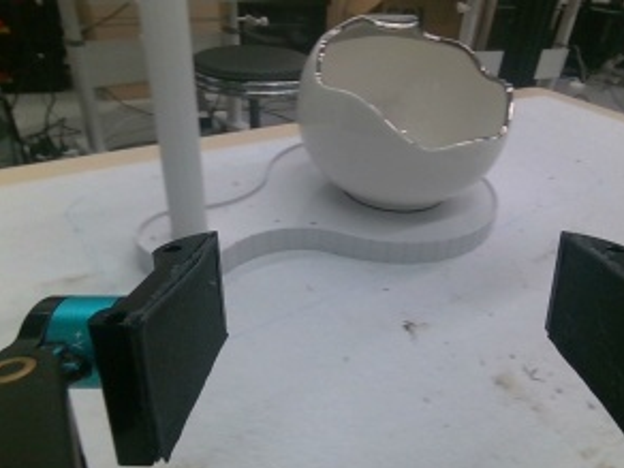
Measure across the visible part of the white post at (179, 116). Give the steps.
Actual span ≈ 1.9 cm
Edge pixels: (156, 119), (197, 114)
Span in pixels = √((197 − 156)² + (119 − 114)²) = 41 px
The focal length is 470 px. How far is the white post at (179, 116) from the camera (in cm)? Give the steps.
Distance from the camera = focal length × actual span ÷ span in pixels = 470 × 1.9 ÷ 41 = 21.8 cm
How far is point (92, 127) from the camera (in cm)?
161.5
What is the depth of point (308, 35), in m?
2.563
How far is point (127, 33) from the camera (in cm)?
163.1
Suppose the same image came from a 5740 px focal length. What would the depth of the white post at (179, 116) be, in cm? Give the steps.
Distance from the camera = focal length × actual span ÷ span in pixels = 5740 × 1.9 ÷ 41 = 266.0 cm
